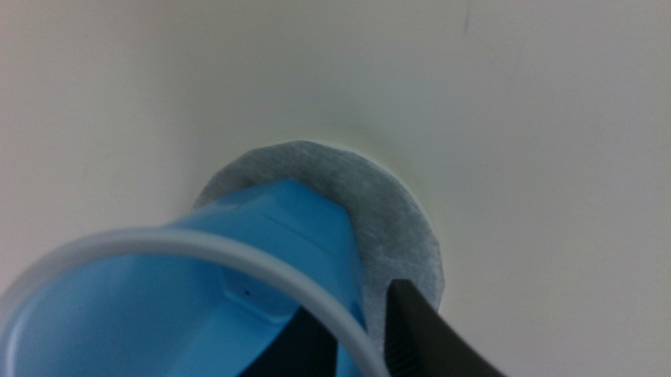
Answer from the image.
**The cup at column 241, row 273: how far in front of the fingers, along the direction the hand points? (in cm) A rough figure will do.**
Approximately 4 centimeters.

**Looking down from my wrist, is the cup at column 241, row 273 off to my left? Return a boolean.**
True

